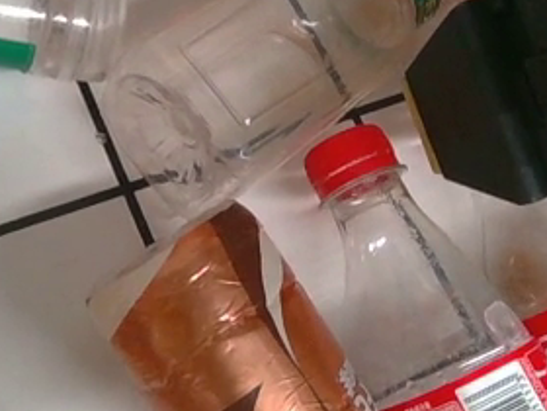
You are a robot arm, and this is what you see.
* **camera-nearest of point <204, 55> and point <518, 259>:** point <204, 55>
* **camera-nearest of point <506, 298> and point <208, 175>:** point <208, 175>
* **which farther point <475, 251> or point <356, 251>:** point <475, 251>
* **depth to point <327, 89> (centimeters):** 27.3
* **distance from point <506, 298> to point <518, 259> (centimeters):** 1.8
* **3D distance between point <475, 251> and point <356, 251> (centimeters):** 7.3
